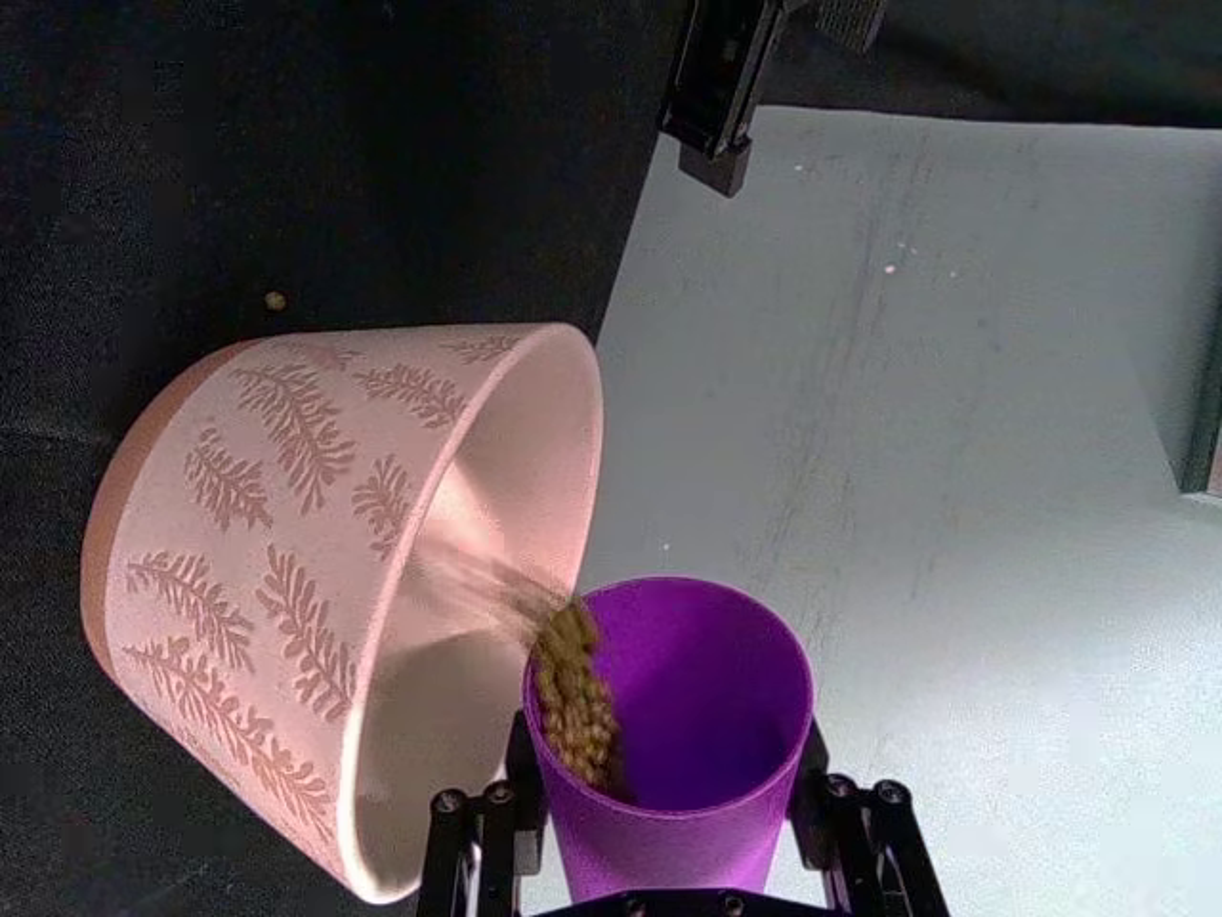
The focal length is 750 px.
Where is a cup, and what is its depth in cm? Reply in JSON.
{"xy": [298, 507], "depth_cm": 12.9}
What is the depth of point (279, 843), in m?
0.268
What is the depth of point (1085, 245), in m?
0.712
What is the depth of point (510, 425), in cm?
21.9
